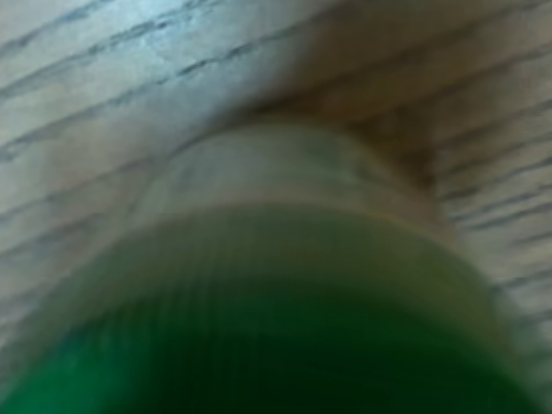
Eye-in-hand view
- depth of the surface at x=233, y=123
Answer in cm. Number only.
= 12.2
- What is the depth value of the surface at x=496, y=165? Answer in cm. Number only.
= 12.5
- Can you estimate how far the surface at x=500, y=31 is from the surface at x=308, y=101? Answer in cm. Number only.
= 3.7
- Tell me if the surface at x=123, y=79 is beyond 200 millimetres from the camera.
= no
